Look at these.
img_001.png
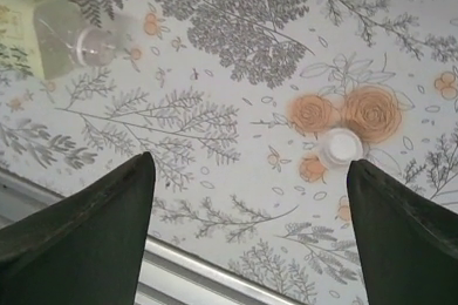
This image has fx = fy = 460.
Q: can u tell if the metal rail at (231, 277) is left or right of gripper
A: left
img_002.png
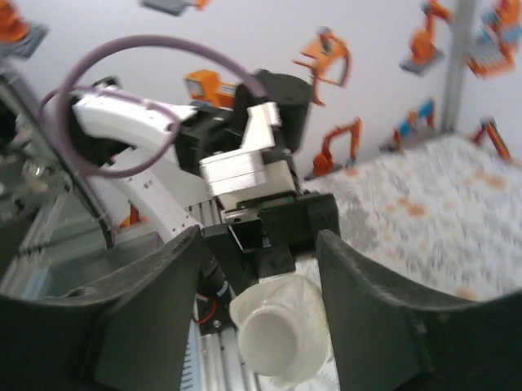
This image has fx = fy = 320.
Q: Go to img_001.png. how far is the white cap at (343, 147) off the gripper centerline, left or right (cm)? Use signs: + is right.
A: 6.2
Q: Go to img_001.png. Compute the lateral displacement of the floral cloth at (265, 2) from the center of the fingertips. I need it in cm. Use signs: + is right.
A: 0.8
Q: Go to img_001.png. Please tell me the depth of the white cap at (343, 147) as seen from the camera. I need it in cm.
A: 31.9
